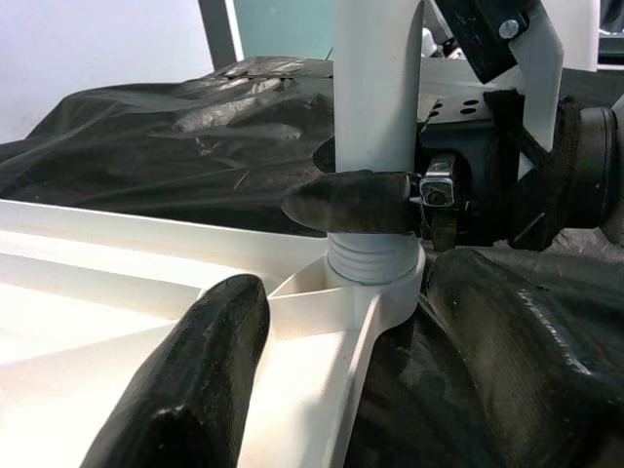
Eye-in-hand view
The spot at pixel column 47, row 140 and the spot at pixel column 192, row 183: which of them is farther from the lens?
the spot at pixel column 47, row 140
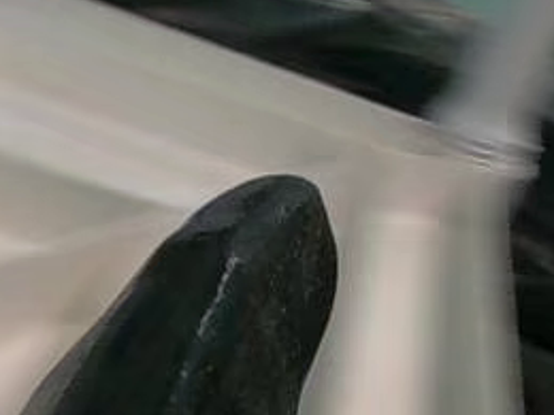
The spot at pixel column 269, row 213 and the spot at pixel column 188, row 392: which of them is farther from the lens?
the spot at pixel column 269, row 213
